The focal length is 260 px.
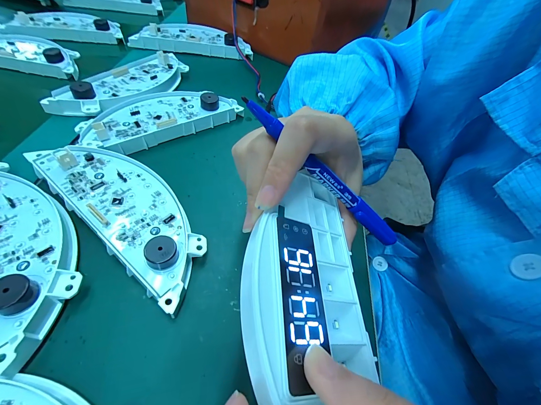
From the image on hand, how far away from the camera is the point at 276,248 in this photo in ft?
0.400

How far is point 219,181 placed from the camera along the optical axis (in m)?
0.254

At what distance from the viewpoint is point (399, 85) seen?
29.6 centimetres

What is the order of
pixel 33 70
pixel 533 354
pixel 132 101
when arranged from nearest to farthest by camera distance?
pixel 533 354 → pixel 132 101 → pixel 33 70

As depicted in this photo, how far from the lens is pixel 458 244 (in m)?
0.223

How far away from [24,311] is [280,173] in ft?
0.569

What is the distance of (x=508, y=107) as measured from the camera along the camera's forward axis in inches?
7.65

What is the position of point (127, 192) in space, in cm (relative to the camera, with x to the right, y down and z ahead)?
(-11.7, -0.8, 20.9)

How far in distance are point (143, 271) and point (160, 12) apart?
563mm

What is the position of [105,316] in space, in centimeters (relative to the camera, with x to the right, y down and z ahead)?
(-11.1, 7.7, 17.1)

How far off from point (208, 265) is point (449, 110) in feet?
0.895

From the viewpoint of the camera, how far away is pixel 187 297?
183 millimetres

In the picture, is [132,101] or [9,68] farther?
[9,68]

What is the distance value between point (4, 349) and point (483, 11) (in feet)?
1.397

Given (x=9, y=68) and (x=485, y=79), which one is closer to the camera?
(x=485, y=79)

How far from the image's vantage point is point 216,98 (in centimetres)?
29.8

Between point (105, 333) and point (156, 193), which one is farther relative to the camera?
point (156, 193)

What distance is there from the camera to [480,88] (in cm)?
23.6

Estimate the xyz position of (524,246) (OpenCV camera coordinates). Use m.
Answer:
(0.186, 0.032, 0.187)

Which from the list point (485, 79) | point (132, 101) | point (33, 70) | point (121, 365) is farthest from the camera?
point (33, 70)

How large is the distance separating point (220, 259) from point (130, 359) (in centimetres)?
8.4

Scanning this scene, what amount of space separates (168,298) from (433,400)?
29.8cm

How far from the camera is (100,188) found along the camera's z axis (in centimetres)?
20.6
